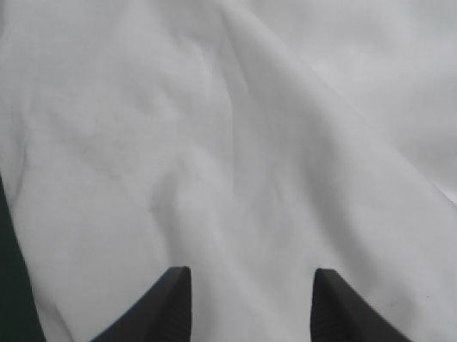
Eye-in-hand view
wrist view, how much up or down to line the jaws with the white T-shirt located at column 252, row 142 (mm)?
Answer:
up by 15 millimeters
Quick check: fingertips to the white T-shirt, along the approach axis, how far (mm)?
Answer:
about 117 millimeters
